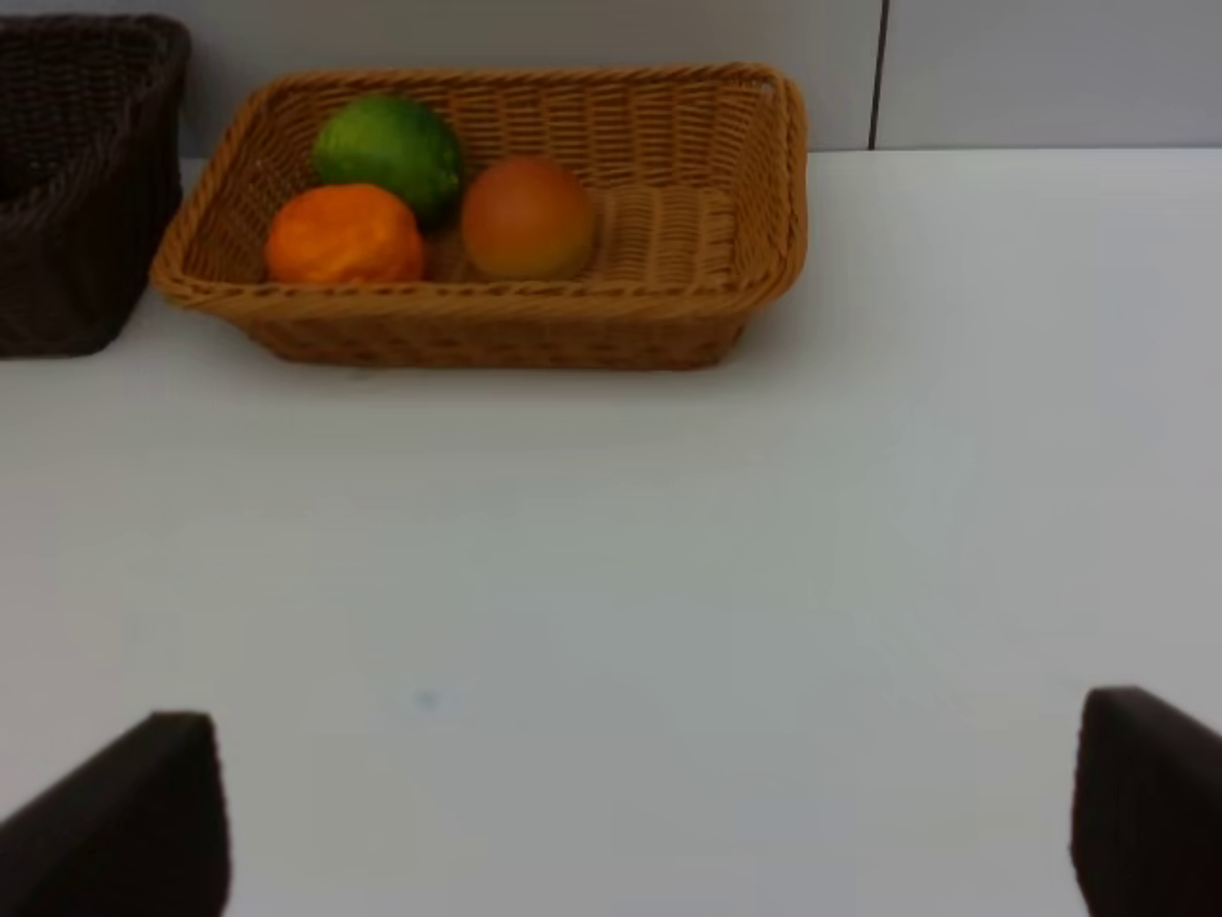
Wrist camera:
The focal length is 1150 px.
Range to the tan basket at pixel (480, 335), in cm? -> Approx. 53.0 centimeters
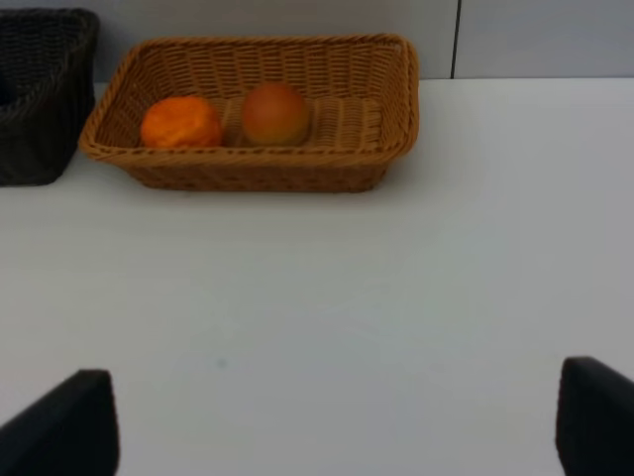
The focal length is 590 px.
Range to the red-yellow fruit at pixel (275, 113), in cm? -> Approx. 55.5 centimeters
